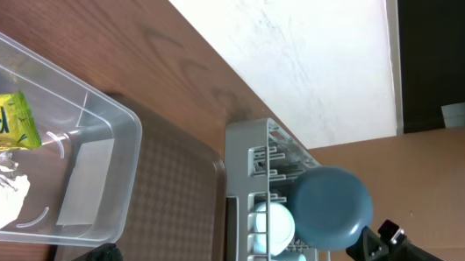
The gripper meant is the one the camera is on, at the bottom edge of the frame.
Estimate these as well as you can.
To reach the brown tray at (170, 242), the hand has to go left.
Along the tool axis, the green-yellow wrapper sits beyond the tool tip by 142 millimeters.
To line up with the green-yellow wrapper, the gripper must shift left.
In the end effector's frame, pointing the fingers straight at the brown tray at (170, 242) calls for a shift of 132 millimeters left and 238 millimeters down.
